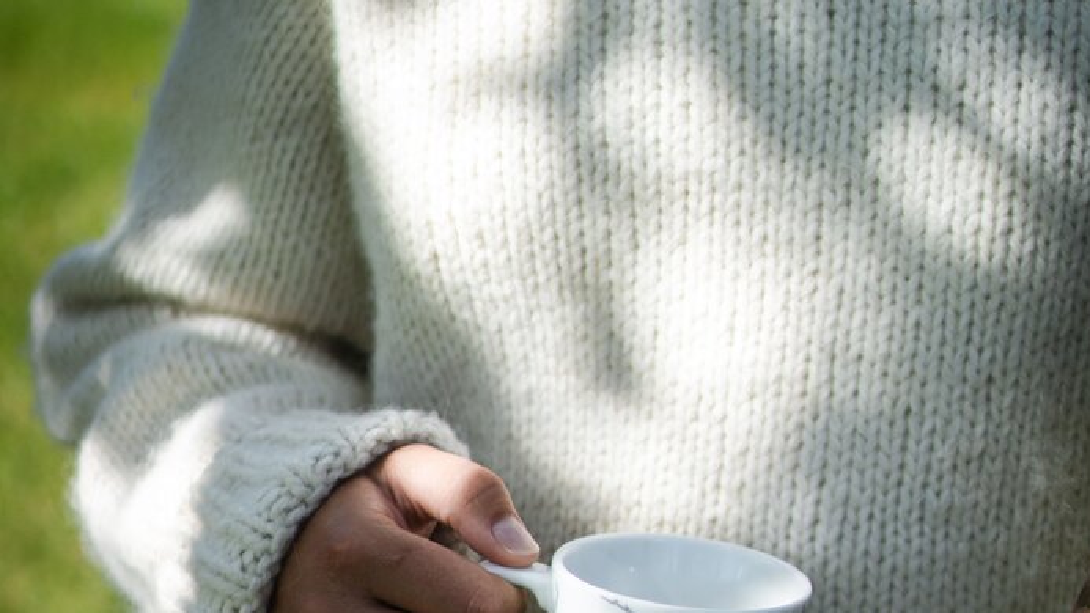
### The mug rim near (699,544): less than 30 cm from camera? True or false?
false

